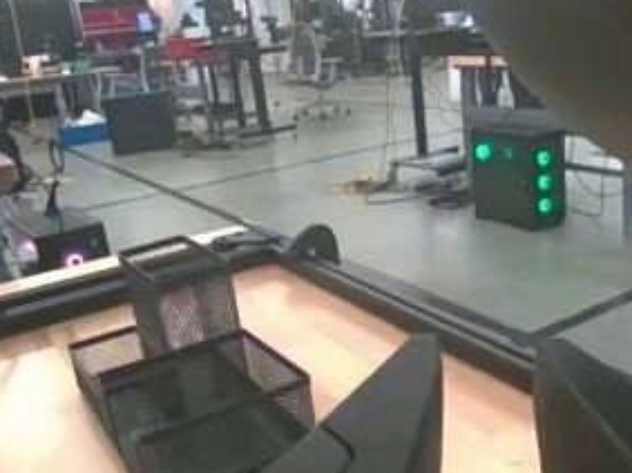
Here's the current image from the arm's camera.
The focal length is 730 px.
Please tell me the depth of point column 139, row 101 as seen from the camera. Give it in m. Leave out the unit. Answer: 5.100
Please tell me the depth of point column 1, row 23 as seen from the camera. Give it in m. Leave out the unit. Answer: 4.732
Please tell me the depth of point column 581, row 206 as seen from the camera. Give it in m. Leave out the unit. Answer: 3.624
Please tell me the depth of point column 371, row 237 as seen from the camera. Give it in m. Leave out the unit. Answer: 3.683
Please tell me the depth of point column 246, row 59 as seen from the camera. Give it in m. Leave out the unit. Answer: 5.164
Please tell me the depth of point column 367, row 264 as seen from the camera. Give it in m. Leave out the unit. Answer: 3.319
